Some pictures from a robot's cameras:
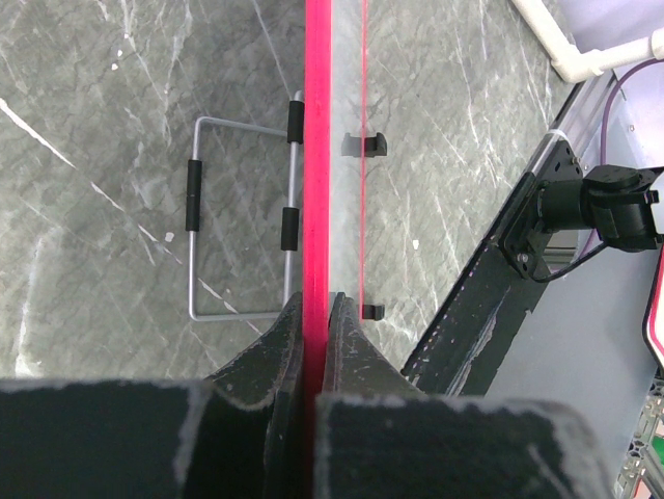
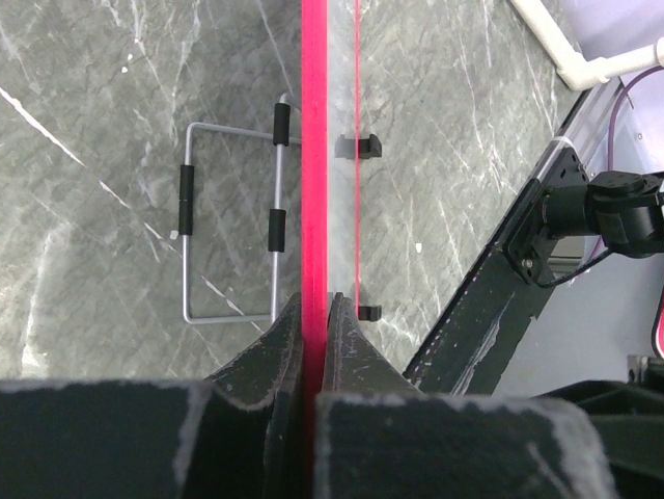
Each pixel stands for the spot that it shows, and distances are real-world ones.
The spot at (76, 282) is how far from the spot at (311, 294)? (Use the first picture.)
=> About 10 inches.
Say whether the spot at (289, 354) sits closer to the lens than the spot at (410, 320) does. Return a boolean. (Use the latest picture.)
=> True
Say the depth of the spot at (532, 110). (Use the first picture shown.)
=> Around 23 inches.
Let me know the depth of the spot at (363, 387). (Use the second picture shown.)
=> I'd estimate 3 inches.
